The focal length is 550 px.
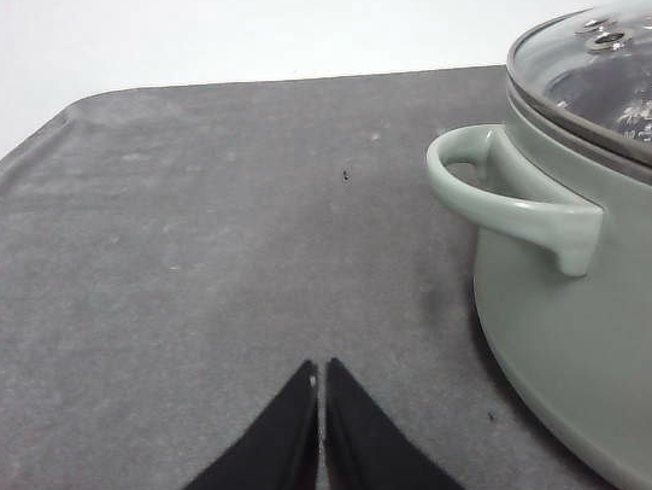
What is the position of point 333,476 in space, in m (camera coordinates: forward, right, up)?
(0.104, 0.001, -0.044)

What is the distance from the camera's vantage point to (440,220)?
404mm

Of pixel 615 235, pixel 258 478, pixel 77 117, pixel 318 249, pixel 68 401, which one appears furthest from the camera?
pixel 77 117

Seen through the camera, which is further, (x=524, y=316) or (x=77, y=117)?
(x=77, y=117)

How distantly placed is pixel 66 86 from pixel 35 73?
0.041 meters

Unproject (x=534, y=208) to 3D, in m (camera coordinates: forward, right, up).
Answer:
(0.167, 0.064, 0.011)

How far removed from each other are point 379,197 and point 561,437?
0.252m

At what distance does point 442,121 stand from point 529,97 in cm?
38.8

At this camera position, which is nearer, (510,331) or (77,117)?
(510,331)

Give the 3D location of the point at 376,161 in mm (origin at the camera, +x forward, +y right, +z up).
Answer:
(498, 46, 77)

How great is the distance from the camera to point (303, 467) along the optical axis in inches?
3.49

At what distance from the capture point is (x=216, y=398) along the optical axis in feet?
0.917

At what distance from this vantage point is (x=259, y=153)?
0.533m

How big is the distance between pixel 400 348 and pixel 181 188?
268 mm

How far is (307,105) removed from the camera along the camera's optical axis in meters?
0.644

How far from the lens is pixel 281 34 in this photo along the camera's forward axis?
0.691 metres

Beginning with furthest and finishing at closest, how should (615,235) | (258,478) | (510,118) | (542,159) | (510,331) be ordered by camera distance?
(510,331), (510,118), (542,159), (615,235), (258,478)

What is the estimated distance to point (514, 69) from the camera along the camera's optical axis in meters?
0.214

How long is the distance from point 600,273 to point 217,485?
0.140 m

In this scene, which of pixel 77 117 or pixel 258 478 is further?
pixel 77 117

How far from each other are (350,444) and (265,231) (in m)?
0.330

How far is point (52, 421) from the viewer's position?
0.276m

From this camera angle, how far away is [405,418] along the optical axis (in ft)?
0.854
